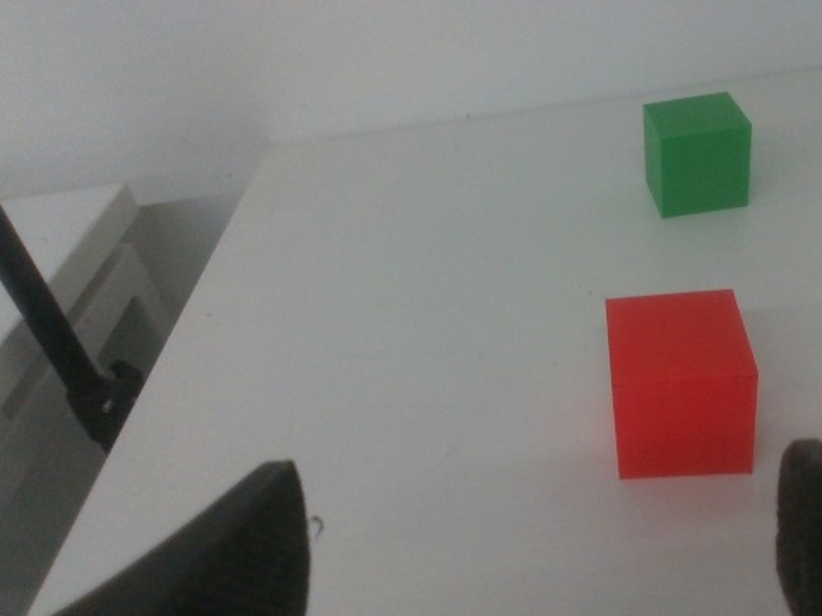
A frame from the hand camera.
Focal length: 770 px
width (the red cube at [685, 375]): 49mm
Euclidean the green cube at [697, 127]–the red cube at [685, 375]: 205mm
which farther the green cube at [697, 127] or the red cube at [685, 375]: the green cube
